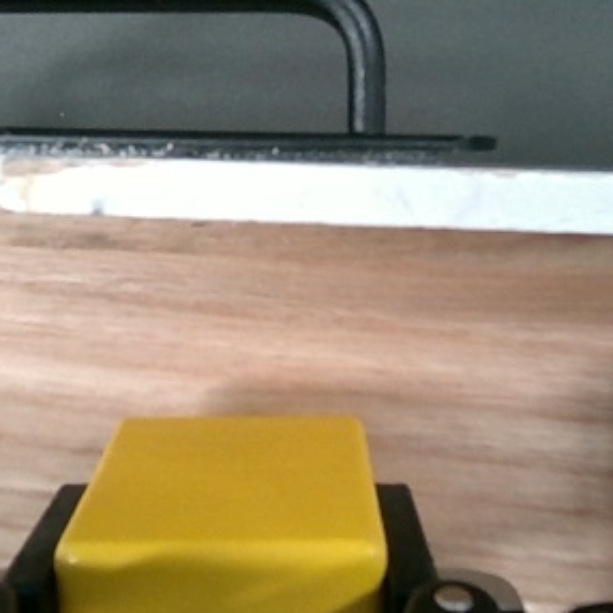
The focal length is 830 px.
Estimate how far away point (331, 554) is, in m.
0.116
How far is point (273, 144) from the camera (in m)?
0.142
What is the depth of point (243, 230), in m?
0.181
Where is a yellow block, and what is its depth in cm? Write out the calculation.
Position in the image: (219, 554)
Endpoints: (59, 590), (380, 584)
Span in the image = sqrt((380 - 59)^2 + (590 - 584)^2) = 321 px
Real span ≈ 4.6 cm
Depth = focal length * real span / span in the image = 830 * 4.6 / 321 = 11.9 cm
